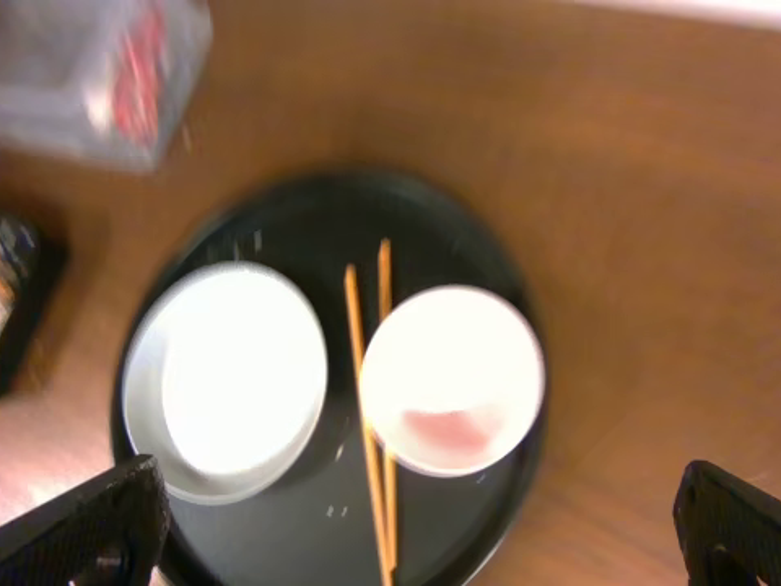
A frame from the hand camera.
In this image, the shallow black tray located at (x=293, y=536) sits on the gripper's left.
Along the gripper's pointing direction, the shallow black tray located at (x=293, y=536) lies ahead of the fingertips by 21.0cm.
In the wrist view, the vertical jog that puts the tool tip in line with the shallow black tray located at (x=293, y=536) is 25.9cm down.
